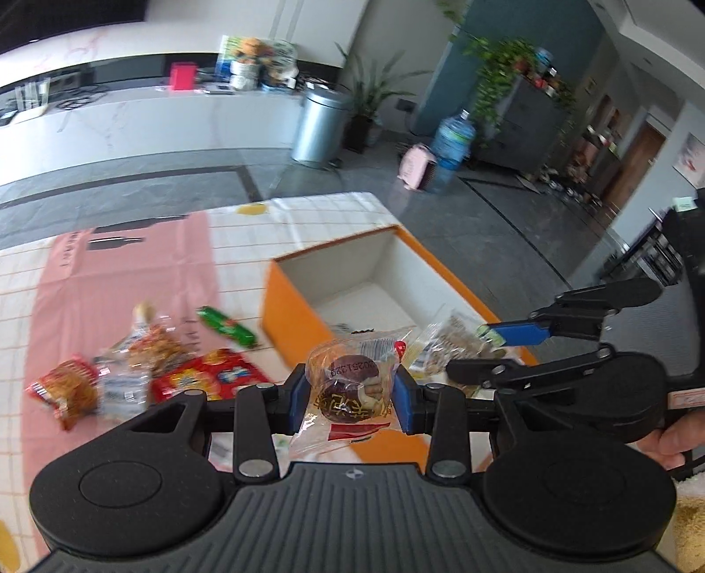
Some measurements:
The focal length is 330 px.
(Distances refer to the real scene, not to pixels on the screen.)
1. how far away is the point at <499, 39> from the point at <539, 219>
approximately 1.51 metres
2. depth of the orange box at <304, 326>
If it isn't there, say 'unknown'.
approximately 0.32 metres
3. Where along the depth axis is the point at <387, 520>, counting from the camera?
approximately 0.05 metres
